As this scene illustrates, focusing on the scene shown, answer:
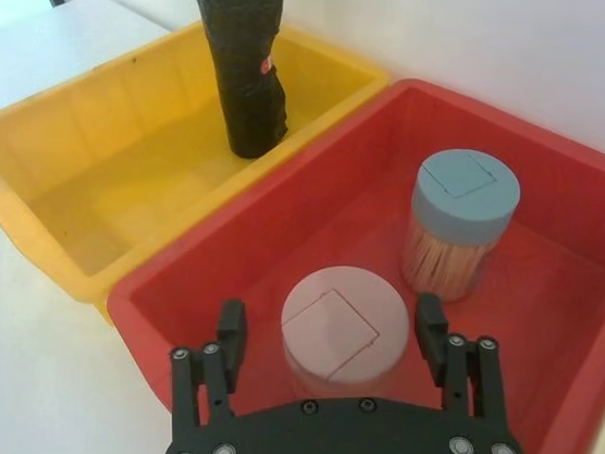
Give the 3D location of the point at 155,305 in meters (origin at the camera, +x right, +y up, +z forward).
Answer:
(-0.072, -0.038, 0.212)

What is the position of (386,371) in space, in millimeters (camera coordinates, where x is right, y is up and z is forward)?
(30, -52, 153)

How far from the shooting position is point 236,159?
0.349 m

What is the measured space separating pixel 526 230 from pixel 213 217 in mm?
208

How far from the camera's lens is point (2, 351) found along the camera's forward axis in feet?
0.843

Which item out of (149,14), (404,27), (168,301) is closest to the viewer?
(168,301)

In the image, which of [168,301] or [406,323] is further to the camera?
[168,301]

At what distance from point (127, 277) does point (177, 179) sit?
0.150m

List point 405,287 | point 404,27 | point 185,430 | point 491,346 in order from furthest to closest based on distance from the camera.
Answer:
point 404,27, point 405,287, point 491,346, point 185,430

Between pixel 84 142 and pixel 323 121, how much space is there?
19.4 centimetres

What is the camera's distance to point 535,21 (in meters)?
0.250

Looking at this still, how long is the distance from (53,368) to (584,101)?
354 millimetres

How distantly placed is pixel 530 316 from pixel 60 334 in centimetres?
28.2

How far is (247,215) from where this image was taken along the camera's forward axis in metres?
0.230

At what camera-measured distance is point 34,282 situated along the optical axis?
0.927ft

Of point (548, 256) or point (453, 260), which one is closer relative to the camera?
point (453, 260)

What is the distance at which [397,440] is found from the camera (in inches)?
4.09

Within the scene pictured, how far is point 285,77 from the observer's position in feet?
1.210

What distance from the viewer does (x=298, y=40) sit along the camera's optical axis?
345 millimetres

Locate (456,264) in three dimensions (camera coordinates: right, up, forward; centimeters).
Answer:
(8.1, -1.9, 22.4)

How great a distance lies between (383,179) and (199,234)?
0.159 meters

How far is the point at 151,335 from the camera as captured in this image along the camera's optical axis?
0.181 metres

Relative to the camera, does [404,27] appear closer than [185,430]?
No
